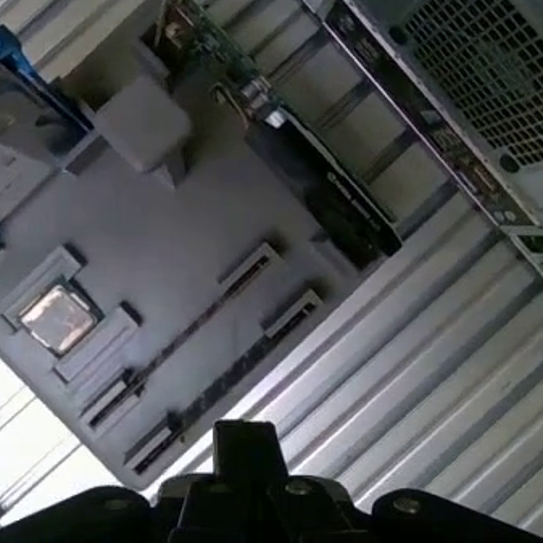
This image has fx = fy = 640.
If the camera rolled a half turn around its lens axis, which side of the image would the small square silver chip seen at column 58, row 318 be on, left or right?
right

If this photo were rotated a quarter turn clockwise, which part would the flat grey plastic fixture tray seen at column 186, row 229 end up in, bottom or top?
top

